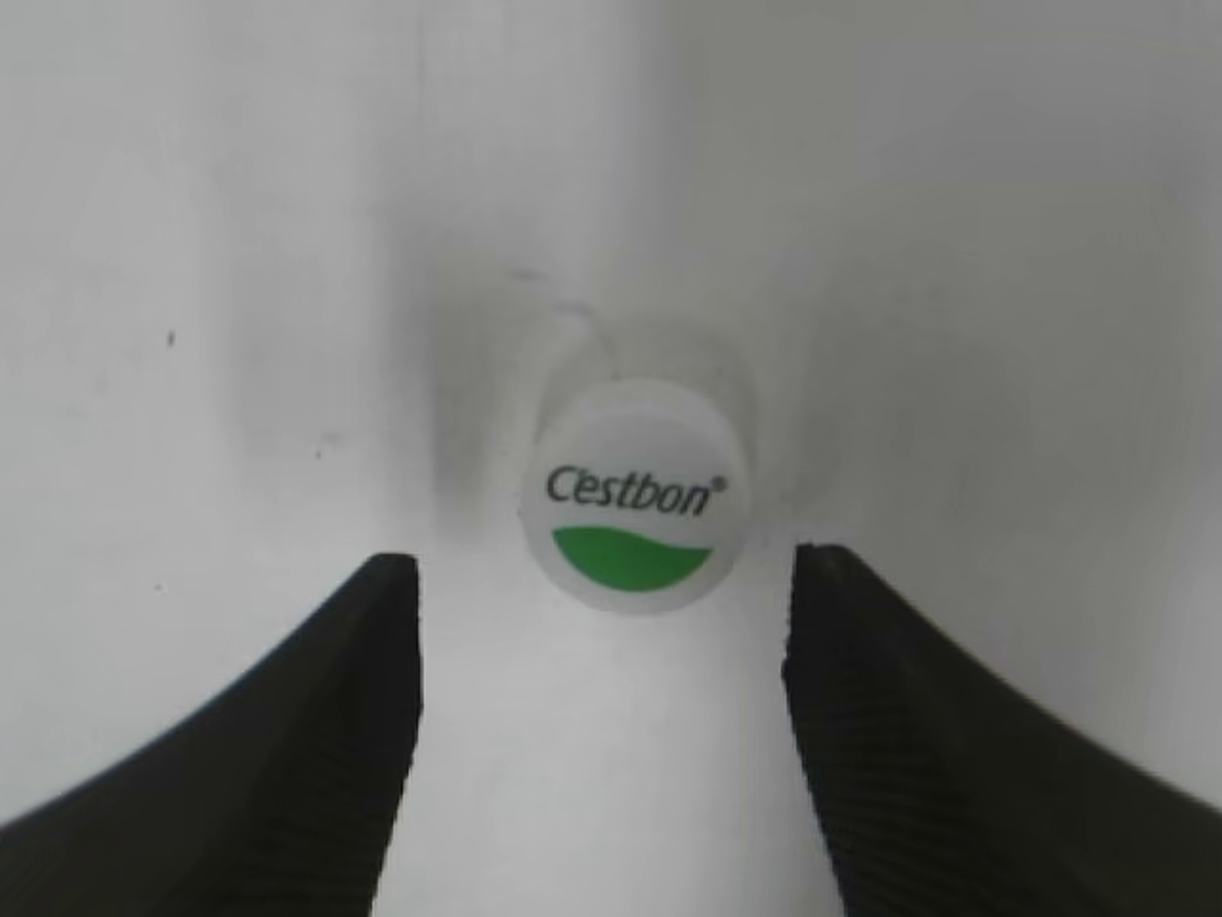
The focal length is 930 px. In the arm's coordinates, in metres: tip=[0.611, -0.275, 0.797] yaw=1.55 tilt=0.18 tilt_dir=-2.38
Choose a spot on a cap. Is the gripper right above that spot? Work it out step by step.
Cap: at (634, 488)
Where the gripper would land: (608, 610)
Gap right in the image: about 0.005 m
Gap up in the image: about 0.025 m
Image right, in the arm's axes = (cos(yaw), sin(yaw)) = (cos(1.55), sin(1.55)) = (0.021, 1.000)
Image up, in the arm's axes = (-sin(yaw), cos(yaw)) = (-1.000, 0.021)
Move = gap right * image right + gap up * image up = 0.005 * (0.021, 1.000) + 0.025 * (-1.000, 0.021) = (-0.025, 0.006) m
Goal = tip + move = (0.611, -0.275) + (-0.025, 0.006) = (0.586, -0.269) m
Length of the move = sqrt((-0.025)^2 + 0.006^2) = 0.026 m
Lined up (within 0.02 m)? 0.026 >= 0.02, so no
